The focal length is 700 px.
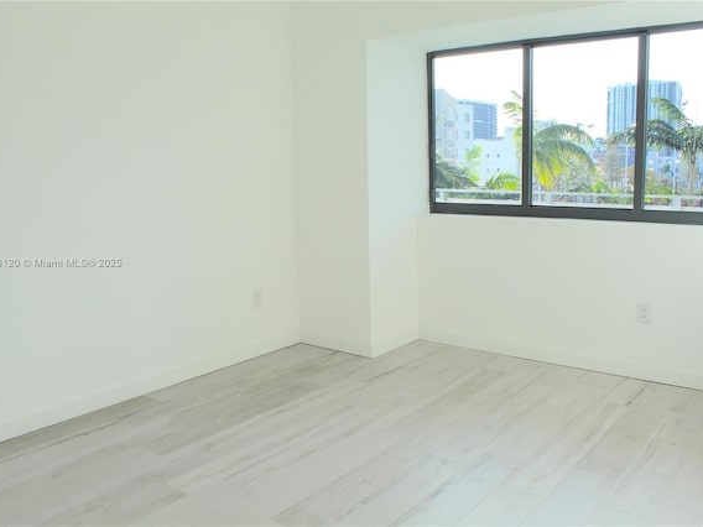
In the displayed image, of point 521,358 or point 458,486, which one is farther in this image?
point 521,358

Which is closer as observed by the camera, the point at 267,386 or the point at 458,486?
the point at 458,486

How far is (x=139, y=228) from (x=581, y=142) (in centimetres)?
260

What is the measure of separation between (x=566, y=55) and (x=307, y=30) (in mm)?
1613

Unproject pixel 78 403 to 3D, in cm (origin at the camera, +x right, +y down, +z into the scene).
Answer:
(-137, 71, 355)

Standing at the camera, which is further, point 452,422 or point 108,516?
point 452,422

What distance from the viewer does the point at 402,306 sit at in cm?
471

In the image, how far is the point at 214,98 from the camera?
411 centimetres

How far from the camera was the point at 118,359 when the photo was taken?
12.2 feet

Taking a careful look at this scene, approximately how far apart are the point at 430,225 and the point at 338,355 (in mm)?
1058

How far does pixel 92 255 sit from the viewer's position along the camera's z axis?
356 centimetres

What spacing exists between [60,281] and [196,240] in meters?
0.86

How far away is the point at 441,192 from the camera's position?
190 inches

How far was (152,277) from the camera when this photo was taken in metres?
3.86

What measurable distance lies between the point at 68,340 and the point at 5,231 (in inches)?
24.5

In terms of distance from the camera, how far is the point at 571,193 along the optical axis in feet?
13.9

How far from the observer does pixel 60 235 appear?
3.42 meters

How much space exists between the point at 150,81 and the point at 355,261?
1630 millimetres

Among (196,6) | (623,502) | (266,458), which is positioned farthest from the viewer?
(196,6)

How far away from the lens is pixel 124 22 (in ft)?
11.8

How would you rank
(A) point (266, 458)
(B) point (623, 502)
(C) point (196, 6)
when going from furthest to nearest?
(C) point (196, 6) > (A) point (266, 458) > (B) point (623, 502)

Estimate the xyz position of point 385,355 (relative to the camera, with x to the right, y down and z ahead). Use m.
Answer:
(0.22, 0.59, 4.51)

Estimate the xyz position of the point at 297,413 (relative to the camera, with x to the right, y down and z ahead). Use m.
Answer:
(-0.27, 0.76, 3.56)
